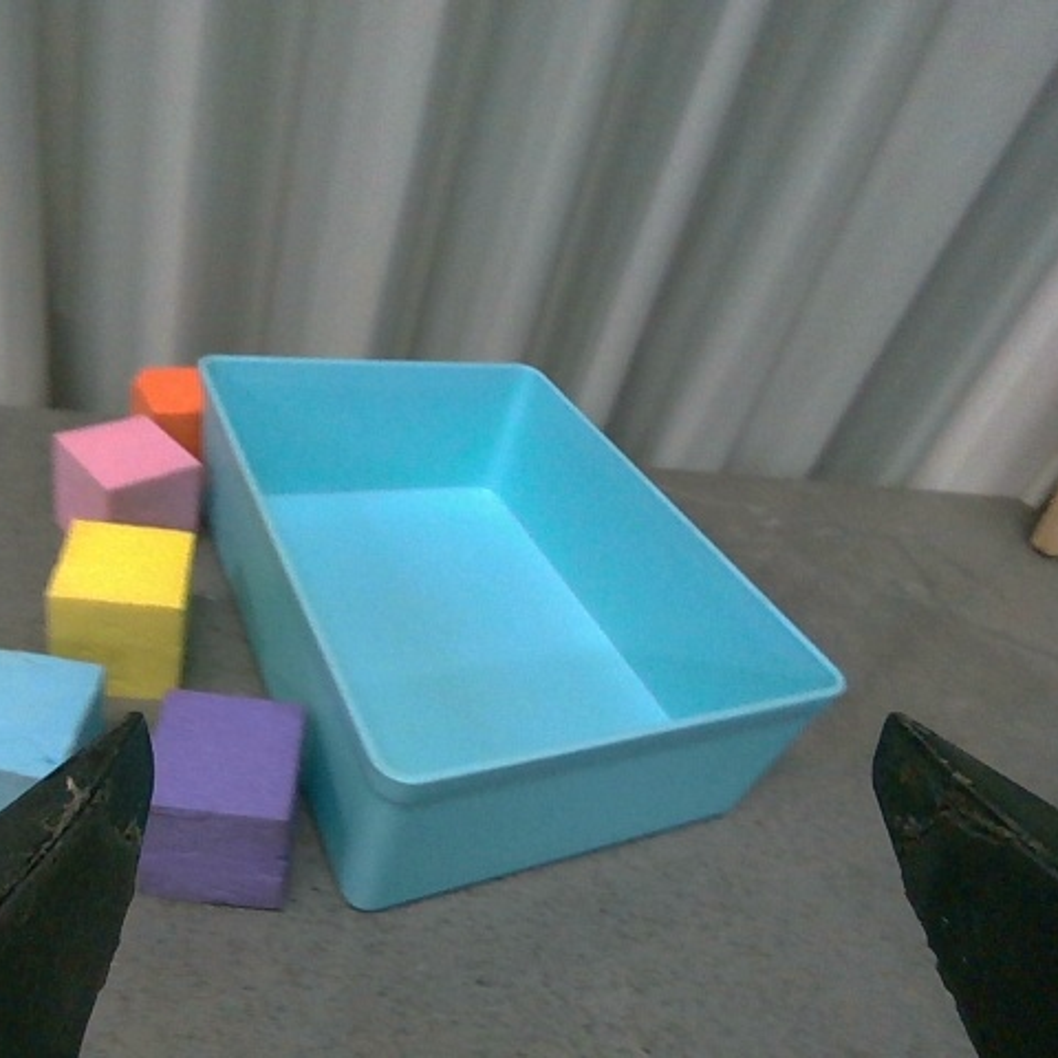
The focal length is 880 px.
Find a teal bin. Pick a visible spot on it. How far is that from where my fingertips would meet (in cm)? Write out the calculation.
Where the fingertips would meet: at (493, 737), depth: about 10.0 cm
Teal bin: at (600, 783), depth: about 36.1 cm
Forward = object depth - fingertip depth = 36.1 - 10.0 = 26.1 cm
Right of the fingertips: about 6.5 cm
Down from the fingertips: about 7.8 cm
Straight-line distance = sqrt(forward^2 + right^2 + down^2) = sqrt(26.1^2 + 6.5^2 + 7.8^2) = 28.0 cm
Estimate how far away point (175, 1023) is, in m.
0.32
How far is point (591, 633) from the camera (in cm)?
55.9
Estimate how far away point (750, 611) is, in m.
0.45
